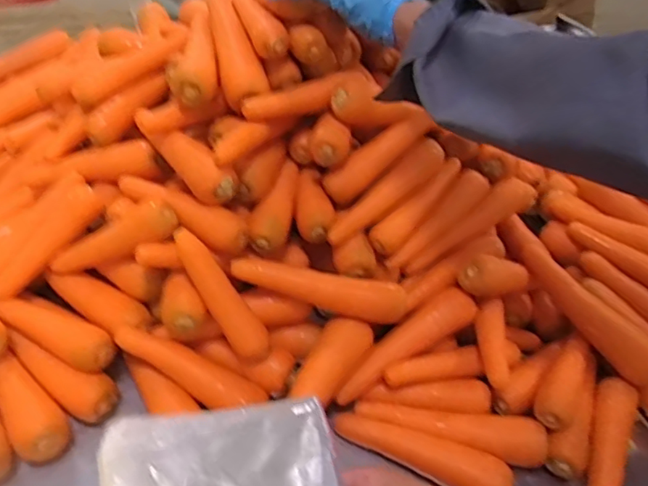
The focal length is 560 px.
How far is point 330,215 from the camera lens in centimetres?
67.7

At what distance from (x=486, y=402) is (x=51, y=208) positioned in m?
0.542

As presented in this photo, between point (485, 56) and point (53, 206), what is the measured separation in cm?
48.6

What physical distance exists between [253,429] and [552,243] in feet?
1.785

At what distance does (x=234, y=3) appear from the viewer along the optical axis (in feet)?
2.369

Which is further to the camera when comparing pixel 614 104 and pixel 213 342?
pixel 213 342

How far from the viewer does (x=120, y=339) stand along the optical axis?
593mm

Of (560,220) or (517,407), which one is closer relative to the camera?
(517,407)

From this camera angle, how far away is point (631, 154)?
1.438 ft

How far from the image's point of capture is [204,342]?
62.7cm

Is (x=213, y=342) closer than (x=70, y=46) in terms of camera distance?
Yes

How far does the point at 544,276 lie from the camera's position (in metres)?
0.727

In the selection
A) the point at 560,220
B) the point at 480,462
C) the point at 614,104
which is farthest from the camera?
the point at 560,220

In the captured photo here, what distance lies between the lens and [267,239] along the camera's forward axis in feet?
2.063

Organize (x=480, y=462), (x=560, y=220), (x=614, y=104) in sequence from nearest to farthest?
(x=614, y=104), (x=480, y=462), (x=560, y=220)

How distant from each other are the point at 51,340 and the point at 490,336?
49.4 centimetres

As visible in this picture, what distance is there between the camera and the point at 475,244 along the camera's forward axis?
726 mm

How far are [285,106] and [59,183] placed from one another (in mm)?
282

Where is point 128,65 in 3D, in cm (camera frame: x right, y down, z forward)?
(-24.5, -22.1, 68.8)

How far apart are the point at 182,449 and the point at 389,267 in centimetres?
33.3

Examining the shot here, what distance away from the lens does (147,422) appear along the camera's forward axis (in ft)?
1.490

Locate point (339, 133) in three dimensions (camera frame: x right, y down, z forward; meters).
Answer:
(0.017, -0.128, 0.652)

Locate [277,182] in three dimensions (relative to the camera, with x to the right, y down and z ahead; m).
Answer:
(-0.056, -0.072, 0.665)
